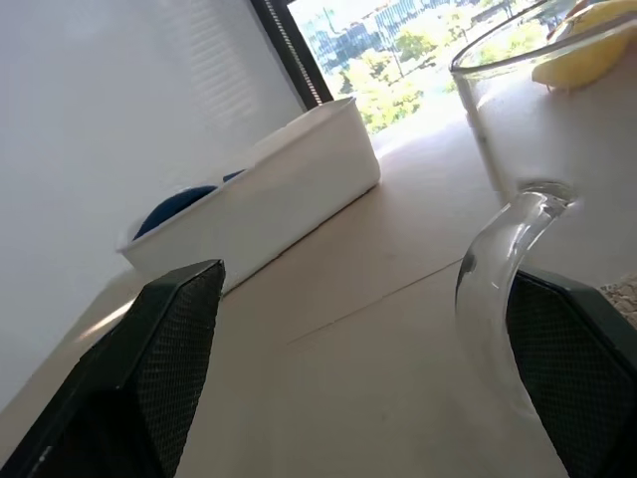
depth of the spot at (221, 203)
Answer: That's 0.334 metres.
By how much does the camera's distance to the spot at (296, 337) exceed its distance to the spot at (545, 331)?
Answer: Roughly 0.167 metres farther from the camera.
is the spot at (613, 441) further away than 0.038 metres from cam
Answer: yes
Camera-to-spot at (247, 287) range?
Answer: The spot at (247, 287) sits about 0.363 metres away.
